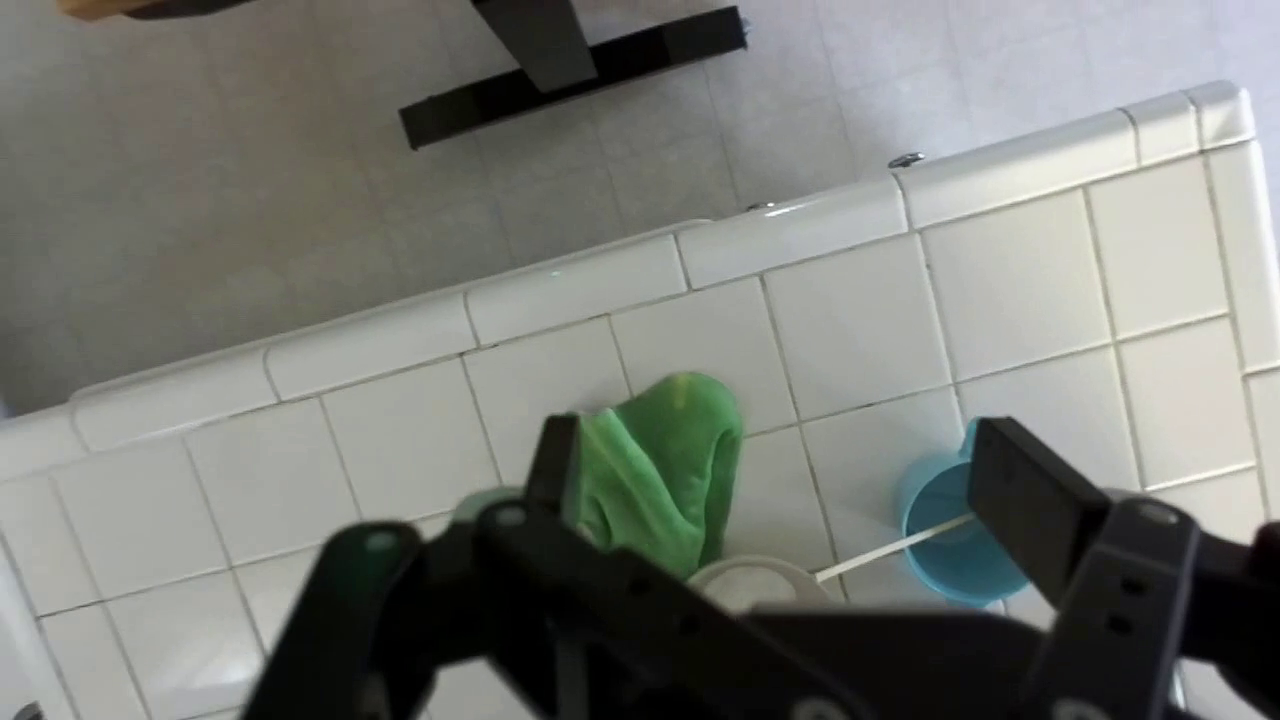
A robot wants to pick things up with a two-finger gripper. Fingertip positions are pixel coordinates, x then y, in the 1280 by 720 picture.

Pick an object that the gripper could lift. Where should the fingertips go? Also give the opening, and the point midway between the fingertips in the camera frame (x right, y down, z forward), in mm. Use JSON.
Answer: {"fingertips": [[900, 454], [936, 484]], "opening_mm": 33, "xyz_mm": [189, 74, 502]}

